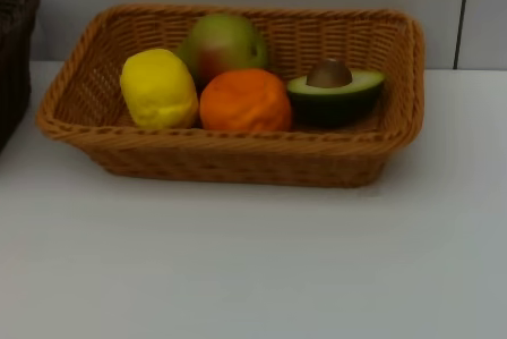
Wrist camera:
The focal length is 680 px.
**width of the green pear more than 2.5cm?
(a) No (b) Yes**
b

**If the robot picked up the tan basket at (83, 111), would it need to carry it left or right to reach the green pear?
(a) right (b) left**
a

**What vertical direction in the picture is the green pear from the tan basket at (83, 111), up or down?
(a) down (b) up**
b

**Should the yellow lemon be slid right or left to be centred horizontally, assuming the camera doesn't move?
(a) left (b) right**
b

